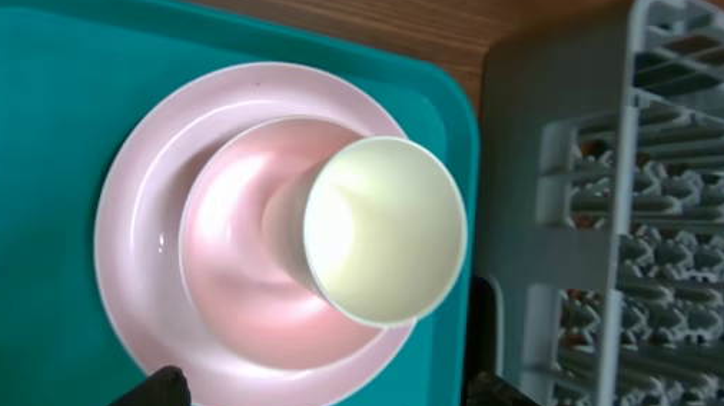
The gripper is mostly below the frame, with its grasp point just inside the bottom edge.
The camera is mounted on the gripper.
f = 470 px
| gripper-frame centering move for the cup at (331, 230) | 0.1 centimeters to the right; 4.6 centimeters down |
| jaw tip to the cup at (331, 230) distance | 17.2 centimeters |
